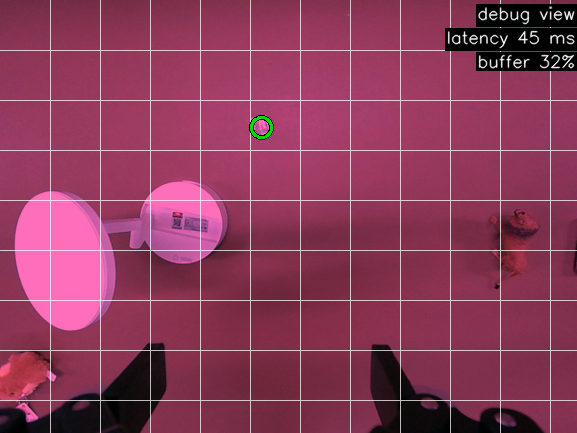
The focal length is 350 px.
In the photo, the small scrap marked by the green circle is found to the left of the gripper.
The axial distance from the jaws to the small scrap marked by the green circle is 13.9 inches.
